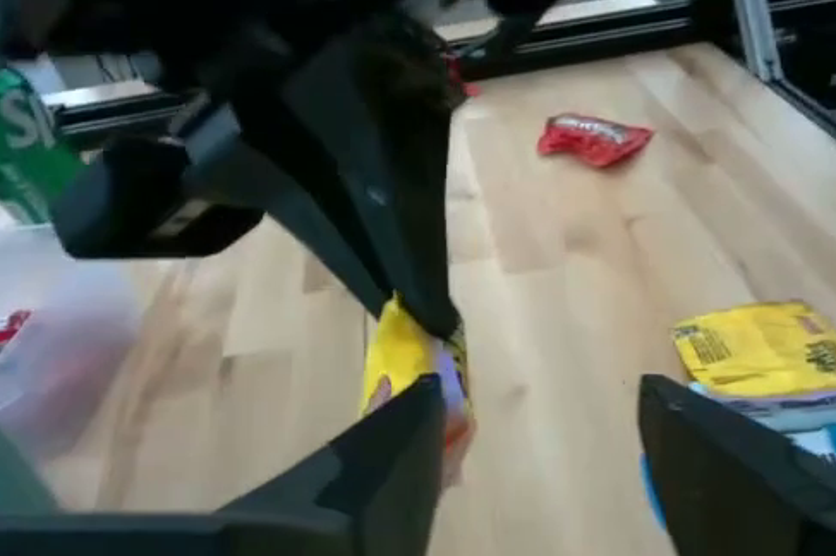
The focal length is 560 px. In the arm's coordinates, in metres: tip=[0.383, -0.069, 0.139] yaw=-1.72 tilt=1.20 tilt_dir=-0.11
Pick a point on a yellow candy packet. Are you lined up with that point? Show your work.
Yellow candy packet: at (409, 354)
Where the gripper would land if it went straight down: below the image
Gap right in the image ≈ -0.032 m
Gap up in the image ≈ 0.024 m
Image right, in the arm's axes = (cos(yaw), sin(yaw)) = (cos(-1.72), sin(-1.72)) = (-0.149, -0.989)
Image up, in the arm's axes = (-sin(yaw), cos(yaw)) = (0.989, -0.149)
Move = gap right × image right + gap up × image up = -0.032 × (-0.149, -0.989) + 0.024 × (0.989, -0.149) = (0.029, 0.028) m
Goal = tip + move = (0.383, -0.069) + (0.029, 0.028) = (0.412, -0.041) m
Length of the move = √(0.029² + 0.028²) = 0.040 m
Lined up (within 0.02 m)? 0.040 ≥ 0.02, so no
